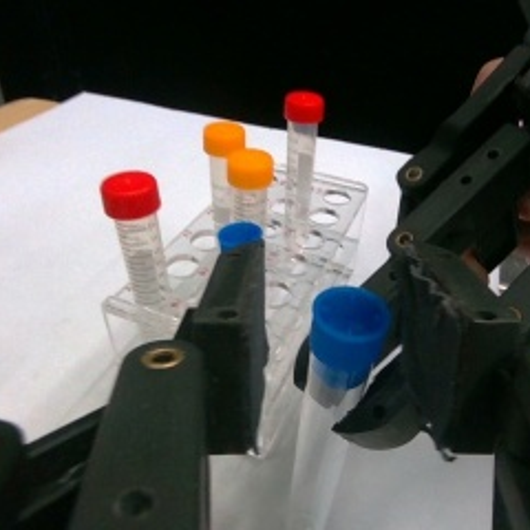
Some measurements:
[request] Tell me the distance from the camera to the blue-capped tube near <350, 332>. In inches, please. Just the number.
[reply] 3.8
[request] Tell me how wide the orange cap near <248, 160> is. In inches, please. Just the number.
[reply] 0.8
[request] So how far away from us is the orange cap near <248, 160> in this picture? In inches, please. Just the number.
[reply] 8.3
